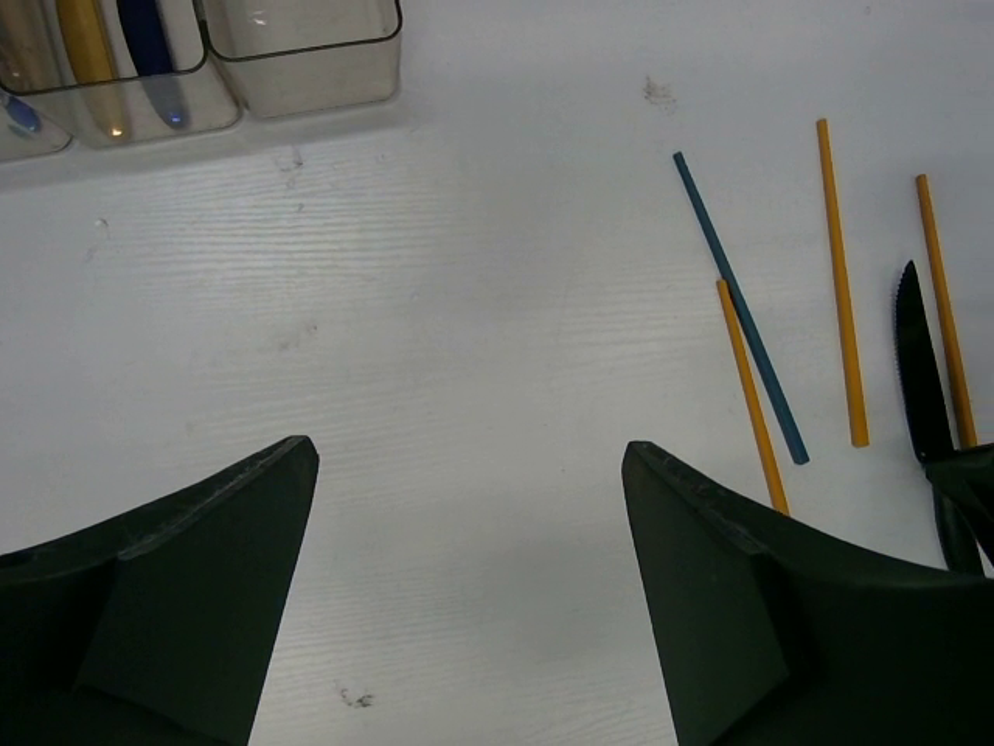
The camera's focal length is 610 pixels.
What is the distance that the fingertips are from the knife at (917,356)? (in millimeters) Just the number.
Answer: 323
